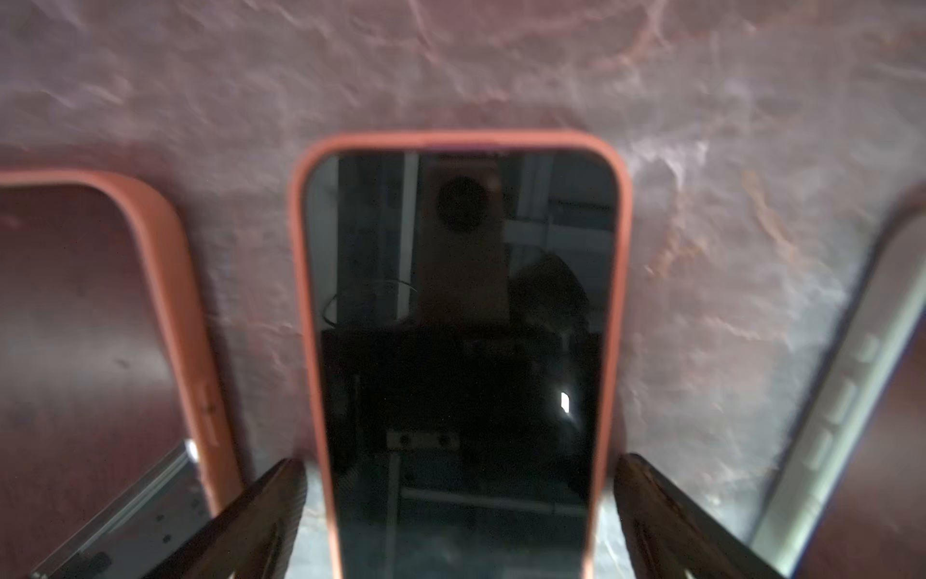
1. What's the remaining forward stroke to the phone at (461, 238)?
1.3 cm
